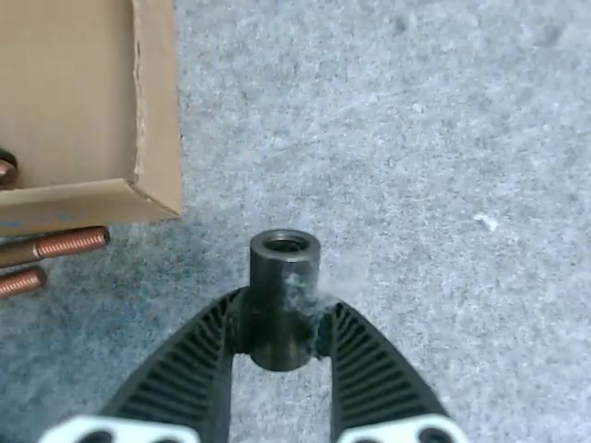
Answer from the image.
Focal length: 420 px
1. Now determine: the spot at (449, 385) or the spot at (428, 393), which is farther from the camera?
The spot at (449, 385).
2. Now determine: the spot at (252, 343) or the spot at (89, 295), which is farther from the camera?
The spot at (89, 295).
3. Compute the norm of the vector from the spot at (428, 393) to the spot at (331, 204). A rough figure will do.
~4 inches.
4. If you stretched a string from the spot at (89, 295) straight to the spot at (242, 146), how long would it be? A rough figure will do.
~4 inches.
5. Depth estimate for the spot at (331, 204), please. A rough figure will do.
~7 inches.
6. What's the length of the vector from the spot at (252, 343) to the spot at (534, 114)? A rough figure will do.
~6 inches.
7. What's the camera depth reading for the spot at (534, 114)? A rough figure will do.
~7 inches.
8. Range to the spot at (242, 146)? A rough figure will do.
~8 inches.
